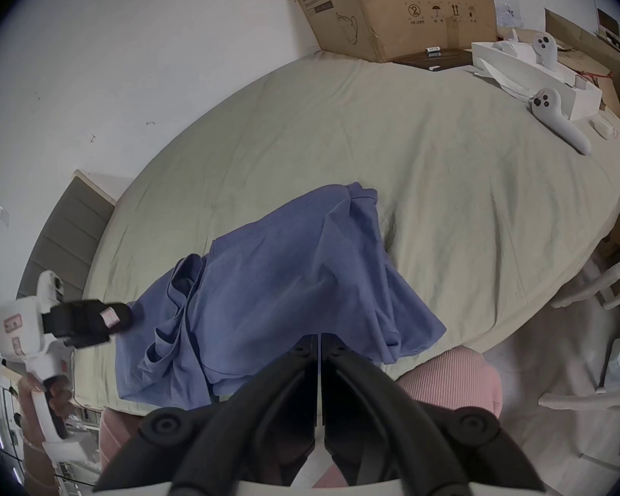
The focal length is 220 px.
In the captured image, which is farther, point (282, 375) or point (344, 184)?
point (344, 184)

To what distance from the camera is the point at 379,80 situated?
13.89 inches

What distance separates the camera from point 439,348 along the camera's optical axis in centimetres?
13.1

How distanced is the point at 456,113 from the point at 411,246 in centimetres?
23.9

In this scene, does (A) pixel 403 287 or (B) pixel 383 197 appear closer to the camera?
(A) pixel 403 287

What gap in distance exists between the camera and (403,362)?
138 millimetres

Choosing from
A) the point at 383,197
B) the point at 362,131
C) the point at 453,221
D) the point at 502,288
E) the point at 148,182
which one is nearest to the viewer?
the point at 502,288

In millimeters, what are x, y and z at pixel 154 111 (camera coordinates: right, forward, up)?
(-788, 768, 685)

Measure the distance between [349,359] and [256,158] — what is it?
35.8cm

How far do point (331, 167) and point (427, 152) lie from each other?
0.121 meters

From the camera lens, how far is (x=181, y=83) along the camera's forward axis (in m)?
0.720

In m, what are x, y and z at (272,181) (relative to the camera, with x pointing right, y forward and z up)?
(-0.054, 0.298, 0.094)

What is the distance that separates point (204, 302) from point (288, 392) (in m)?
0.184

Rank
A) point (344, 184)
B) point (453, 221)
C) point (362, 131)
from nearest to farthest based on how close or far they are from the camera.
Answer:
1. point (453, 221)
2. point (344, 184)
3. point (362, 131)

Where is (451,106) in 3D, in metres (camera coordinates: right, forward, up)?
(0.214, 0.240, 0.217)

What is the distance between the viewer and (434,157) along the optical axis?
208mm

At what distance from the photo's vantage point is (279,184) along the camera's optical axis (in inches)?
11.34

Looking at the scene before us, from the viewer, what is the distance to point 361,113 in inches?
11.96

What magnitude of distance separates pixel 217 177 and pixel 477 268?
42.7 cm

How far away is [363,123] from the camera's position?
11.33 inches

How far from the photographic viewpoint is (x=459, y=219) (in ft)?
0.541

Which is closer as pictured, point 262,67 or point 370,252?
point 370,252

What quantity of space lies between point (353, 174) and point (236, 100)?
765 mm
